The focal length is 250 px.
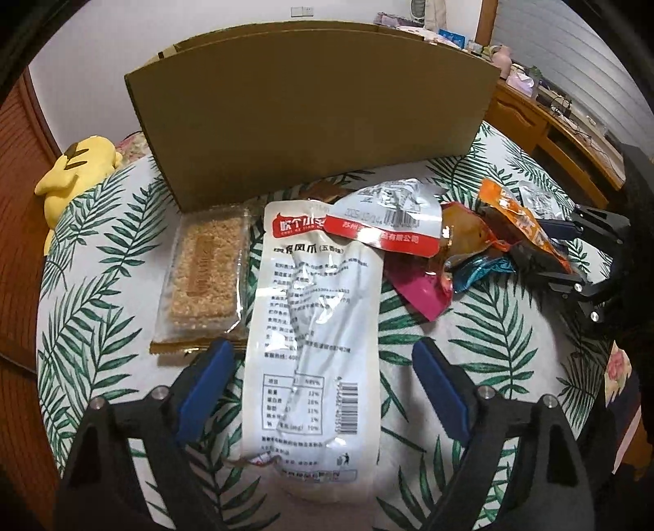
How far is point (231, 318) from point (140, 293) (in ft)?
0.28

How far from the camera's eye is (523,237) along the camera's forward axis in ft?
0.47

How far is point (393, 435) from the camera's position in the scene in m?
0.11

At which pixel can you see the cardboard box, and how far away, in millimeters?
[310,110], 142 millimeters

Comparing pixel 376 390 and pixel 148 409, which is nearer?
pixel 148 409

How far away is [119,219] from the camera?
0.579ft

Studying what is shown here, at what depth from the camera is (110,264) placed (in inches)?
5.97

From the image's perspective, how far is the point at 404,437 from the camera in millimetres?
106

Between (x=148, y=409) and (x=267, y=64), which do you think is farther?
(x=267, y=64)

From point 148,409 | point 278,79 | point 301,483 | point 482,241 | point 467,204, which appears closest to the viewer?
point 148,409

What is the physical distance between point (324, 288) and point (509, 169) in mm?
310

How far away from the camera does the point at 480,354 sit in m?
0.13

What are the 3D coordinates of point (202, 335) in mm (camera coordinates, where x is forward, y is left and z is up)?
(115, 63, -33)

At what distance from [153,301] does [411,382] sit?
16.8 cm

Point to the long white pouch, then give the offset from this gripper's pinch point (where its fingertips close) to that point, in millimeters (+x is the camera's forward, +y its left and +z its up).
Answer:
(314,323), offset (-14, 5, 10)

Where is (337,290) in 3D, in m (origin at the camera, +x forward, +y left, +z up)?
(0.126, -0.007, -0.010)

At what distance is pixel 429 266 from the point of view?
0.14 m

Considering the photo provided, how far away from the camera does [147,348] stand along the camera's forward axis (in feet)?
0.40

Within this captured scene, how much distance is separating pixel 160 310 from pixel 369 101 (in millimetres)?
196
